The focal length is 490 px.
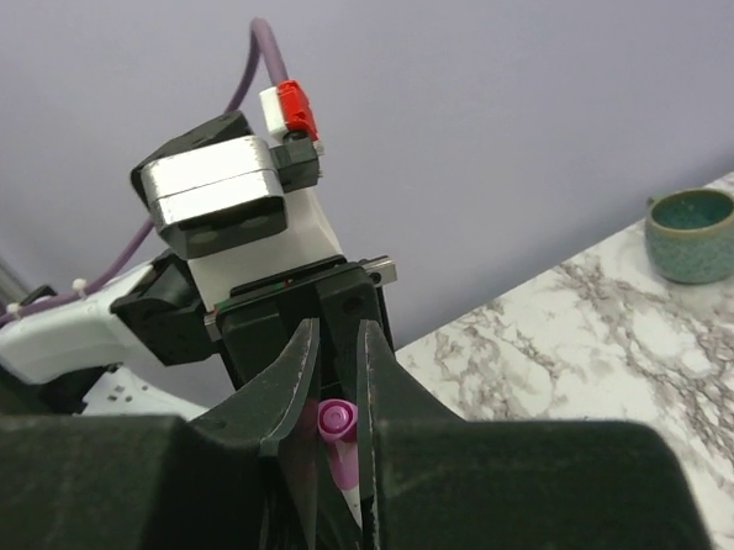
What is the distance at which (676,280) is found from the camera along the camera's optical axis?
22.53 inches

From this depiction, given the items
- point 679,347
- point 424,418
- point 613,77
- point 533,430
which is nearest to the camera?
point 533,430

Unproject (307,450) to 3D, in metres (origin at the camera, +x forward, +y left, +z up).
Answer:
(0.097, 0.012, -0.035)

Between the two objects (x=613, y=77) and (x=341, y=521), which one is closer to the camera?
(x=341, y=521)

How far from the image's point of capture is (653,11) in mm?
630

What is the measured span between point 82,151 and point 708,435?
699 millimetres

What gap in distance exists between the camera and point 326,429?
0.12 metres

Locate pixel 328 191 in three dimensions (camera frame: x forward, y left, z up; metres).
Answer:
(0.639, 0.051, 0.110)

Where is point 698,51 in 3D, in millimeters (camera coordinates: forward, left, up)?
(673, -466, 314)

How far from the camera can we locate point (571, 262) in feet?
2.20

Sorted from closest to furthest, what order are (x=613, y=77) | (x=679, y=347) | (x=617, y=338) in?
(x=679, y=347)
(x=617, y=338)
(x=613, y=77)

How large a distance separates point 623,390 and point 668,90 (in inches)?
18.23

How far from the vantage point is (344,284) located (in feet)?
0.58

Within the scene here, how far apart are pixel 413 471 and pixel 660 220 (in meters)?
0.68

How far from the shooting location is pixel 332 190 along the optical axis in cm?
64.0

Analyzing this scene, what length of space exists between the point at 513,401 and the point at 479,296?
264mm

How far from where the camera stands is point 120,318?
11.03 inches

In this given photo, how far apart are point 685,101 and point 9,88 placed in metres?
0.87

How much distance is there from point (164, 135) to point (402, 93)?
11.41 inches

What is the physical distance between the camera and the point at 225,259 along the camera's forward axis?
0.18 metres

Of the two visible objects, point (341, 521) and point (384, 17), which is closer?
point (341, 521)

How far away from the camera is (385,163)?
2.098 ft
